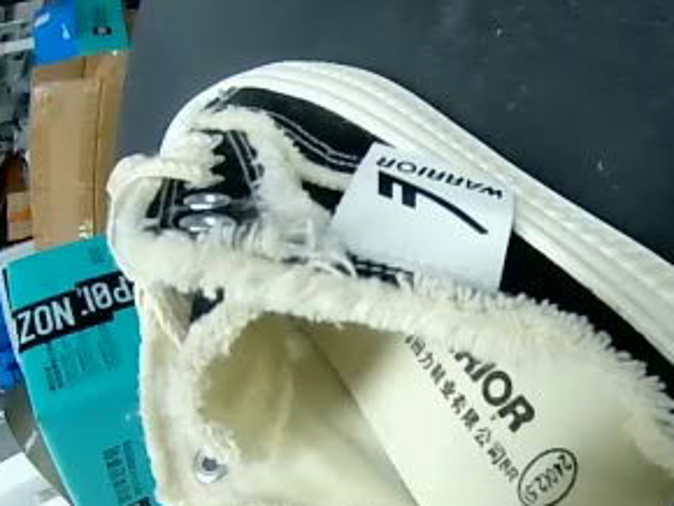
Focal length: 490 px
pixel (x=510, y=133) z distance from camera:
13.5 cm.
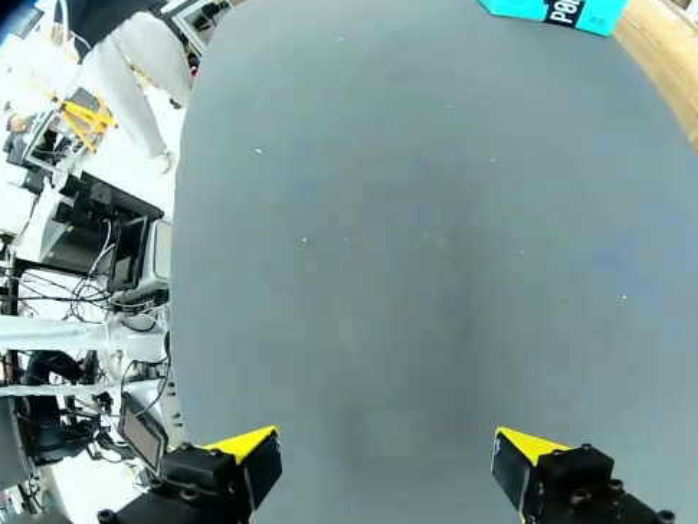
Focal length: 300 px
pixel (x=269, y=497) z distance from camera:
20.8 cm.
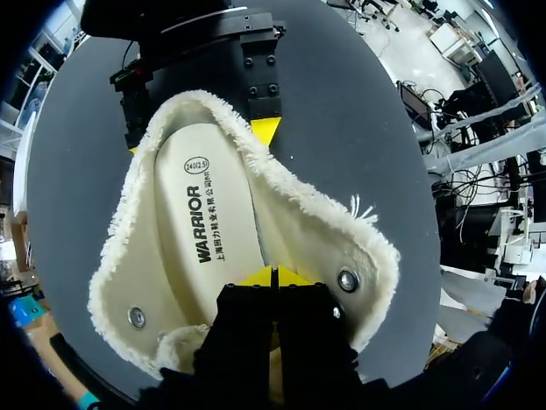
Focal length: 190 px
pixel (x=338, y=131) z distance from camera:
14.9 cm.
